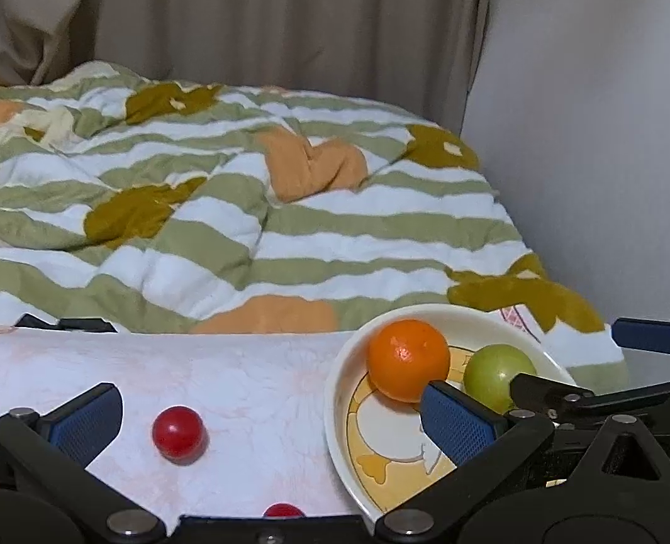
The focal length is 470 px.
Prompt: Are the camera and the point at (63, 42) separated by more than 80 inches? Yes or no?
Response: No.

Prompt: Give the depth of the point at (112, 205) relative to the camera. Answer in a sentence.
Response: The point at (112, 205) has a depth from the camera of 26.9 inches.

Prompt: What's nearer the camera in this picture, the point at (526, 227) or the point at (636, 53)? Answer in a sentence.
Response: Weighing the point at (526, 227) against the point at (636, 53) for camera distance, the nearer is the point at (636, 53).

Prompt: From the camera's point of view, which is nearer: the point at (370, 309) or the point at (313, 190)? Answer in a sentence.
Response: In this photo, of the point at (370, 309) and the point at (313, 190), the one closer to the camera is the point at (370, 309).

Prompt: Give me the depth of the point at (375, 60). Answer in a sentence.
Response: The picture puts the point at (375, 60) at a depth of 52.8 inches.

Prompt: How distant is the point at (636, 53) from the point at (63, 42)? Answer in a sentence.
Response: The actual distance between the point at (63, 42) and the point at (636, 53) is close to 52.4 inches.

Prompt: Please estimate how far the point at (375, 60) lies from the point at (370, 309). Answer in a sentence.
Response: The vector from the point at (375, 60) to the point at (370, 309) has a length of 40.7 inches.

